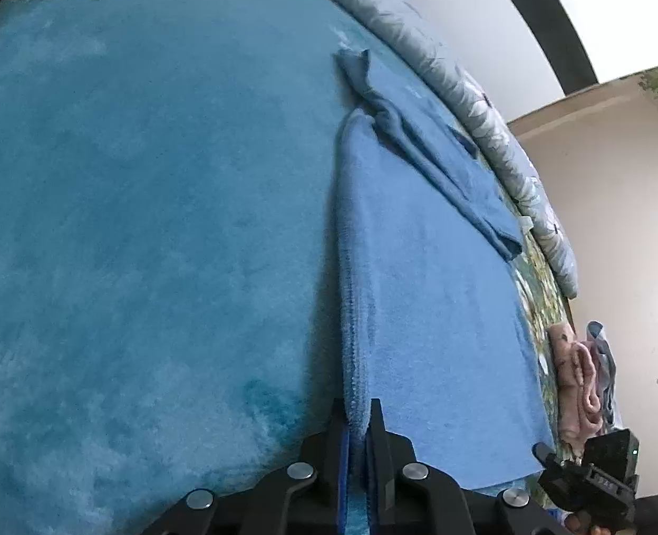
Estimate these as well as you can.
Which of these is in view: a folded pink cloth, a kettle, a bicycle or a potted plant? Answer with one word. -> Cloth
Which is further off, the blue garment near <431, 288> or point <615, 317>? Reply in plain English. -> point <615, 317>
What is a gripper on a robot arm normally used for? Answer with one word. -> Grasping
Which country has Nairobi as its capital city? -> Nairobi is the capital of Kenya.
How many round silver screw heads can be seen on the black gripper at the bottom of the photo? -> There are four round silver screw heads.
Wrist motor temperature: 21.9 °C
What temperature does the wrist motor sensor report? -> The wrist motor sensor reports 21.9 °C.
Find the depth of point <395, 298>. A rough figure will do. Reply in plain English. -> The depth is 17 centimetres.
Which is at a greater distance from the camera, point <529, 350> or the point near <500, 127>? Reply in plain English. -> It's the point near <500, 127>.
